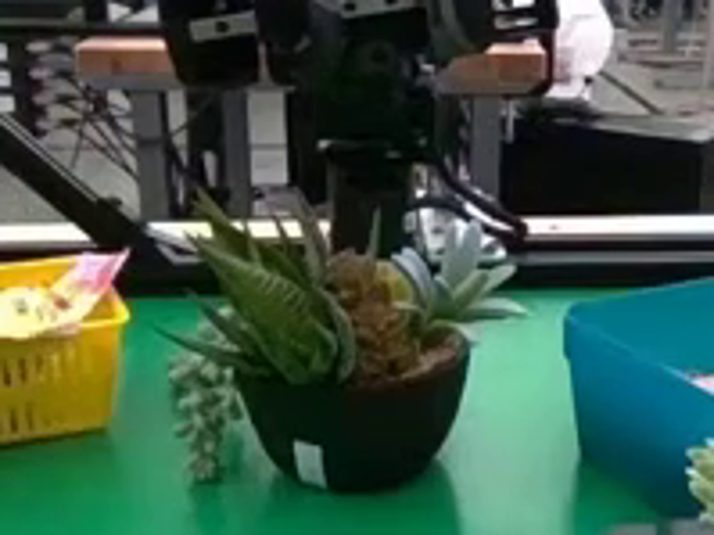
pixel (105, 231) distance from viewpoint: 30.9 in.
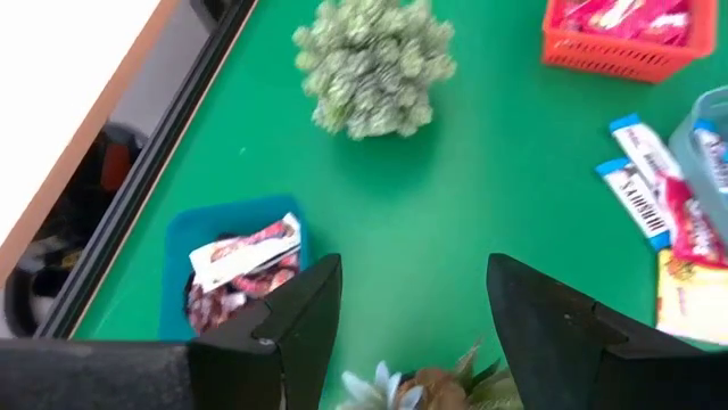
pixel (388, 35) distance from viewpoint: 12.1 in.
